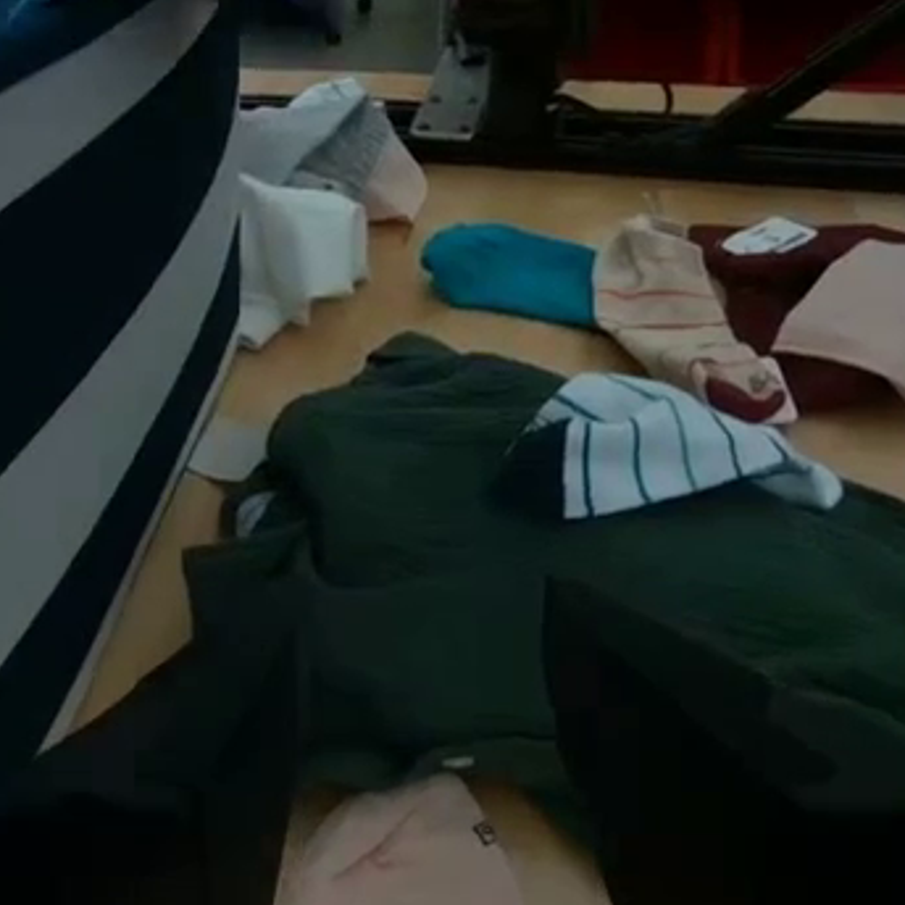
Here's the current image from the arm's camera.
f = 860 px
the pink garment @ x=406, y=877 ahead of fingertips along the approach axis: 117 millimeters
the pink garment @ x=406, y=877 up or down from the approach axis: down
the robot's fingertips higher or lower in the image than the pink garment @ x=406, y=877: higher
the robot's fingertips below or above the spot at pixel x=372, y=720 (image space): above
